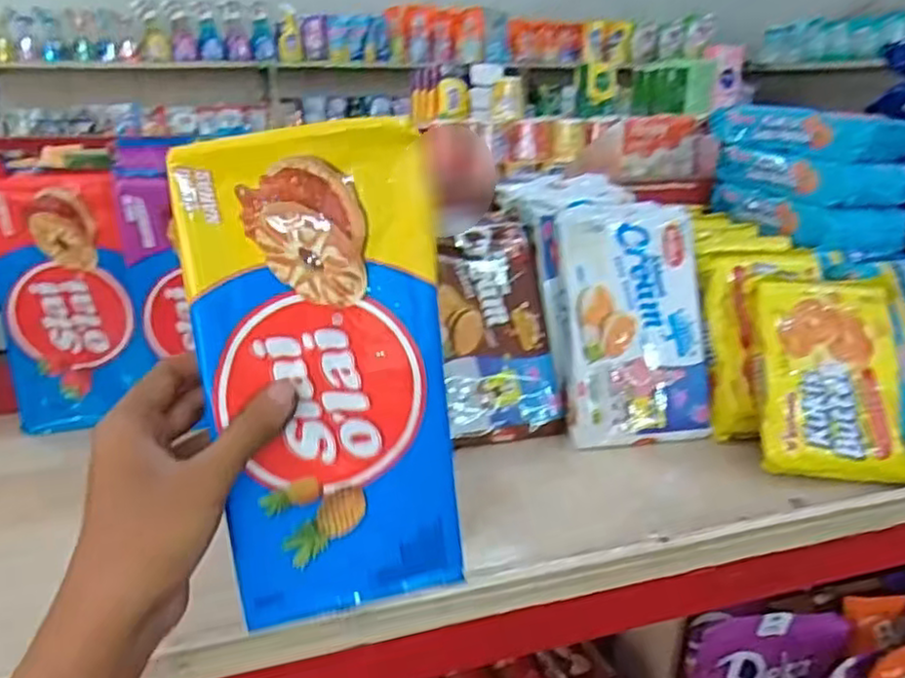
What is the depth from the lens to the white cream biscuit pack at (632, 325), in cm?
62.3
